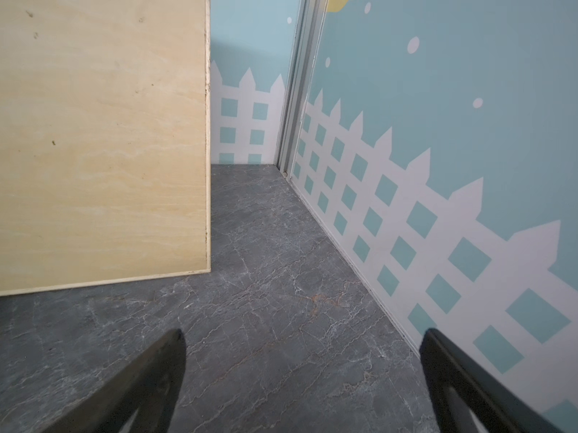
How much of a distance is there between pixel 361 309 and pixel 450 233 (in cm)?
12.8

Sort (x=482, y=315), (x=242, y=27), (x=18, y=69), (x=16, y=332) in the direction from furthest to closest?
(x=242, y=27)
(x=482, y=315)
(x=16, y=332)
(x=18, y=69)

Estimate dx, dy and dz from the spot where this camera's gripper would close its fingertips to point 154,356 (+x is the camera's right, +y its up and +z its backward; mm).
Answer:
(-50, 6, 14)

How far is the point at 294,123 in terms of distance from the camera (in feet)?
1.659

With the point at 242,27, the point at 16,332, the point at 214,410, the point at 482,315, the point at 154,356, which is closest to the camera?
the point at 154,356

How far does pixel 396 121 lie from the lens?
0.298 metres

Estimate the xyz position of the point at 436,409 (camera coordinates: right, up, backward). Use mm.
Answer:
(53, -65, -85)

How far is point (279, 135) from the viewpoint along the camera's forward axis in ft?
1.747

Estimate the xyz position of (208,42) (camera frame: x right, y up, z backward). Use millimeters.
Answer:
(-58, 119, -179)

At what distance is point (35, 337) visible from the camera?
207 millimetres

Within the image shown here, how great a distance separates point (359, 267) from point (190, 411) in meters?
0.277

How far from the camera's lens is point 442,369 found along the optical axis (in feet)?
0.246

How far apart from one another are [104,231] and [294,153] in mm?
390

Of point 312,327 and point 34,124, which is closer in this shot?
point 34,124

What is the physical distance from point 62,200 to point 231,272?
0.523ft

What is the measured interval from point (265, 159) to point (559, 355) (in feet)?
1.663

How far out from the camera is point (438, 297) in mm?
273

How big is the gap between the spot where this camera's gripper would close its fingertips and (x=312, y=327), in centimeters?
17.0

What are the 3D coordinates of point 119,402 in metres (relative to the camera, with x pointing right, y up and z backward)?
(-0.045, -0.046, -0.068)

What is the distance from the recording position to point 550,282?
184mm

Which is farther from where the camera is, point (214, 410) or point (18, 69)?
point (214, 410)

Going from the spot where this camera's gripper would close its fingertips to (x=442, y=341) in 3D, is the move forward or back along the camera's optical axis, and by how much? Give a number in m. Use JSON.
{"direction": "back", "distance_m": 0.020}

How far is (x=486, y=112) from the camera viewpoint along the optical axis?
0.685 feet

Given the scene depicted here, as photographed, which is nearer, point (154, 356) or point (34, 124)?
point (154, 356)

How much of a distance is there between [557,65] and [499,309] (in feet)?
0.639

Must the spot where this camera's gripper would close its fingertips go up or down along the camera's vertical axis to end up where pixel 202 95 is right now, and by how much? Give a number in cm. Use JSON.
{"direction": "up", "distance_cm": 13.4}

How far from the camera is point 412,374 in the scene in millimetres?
234
